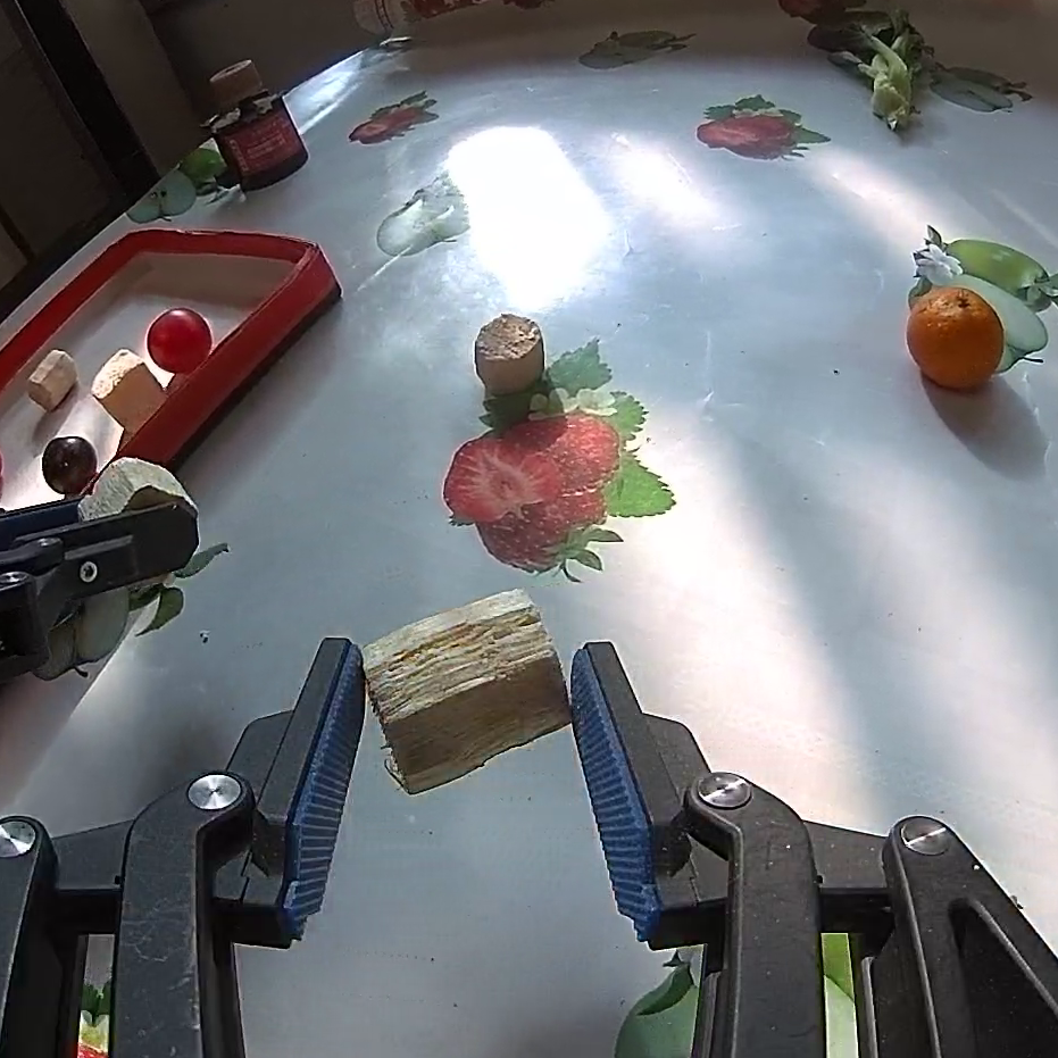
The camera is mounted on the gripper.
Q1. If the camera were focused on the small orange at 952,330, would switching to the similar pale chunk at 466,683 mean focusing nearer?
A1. yes

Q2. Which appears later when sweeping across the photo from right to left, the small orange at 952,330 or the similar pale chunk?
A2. the similar pale chunk

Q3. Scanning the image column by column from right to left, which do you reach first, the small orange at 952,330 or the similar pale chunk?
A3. the small orange

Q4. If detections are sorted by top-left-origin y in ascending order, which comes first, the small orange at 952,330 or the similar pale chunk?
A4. the small orange

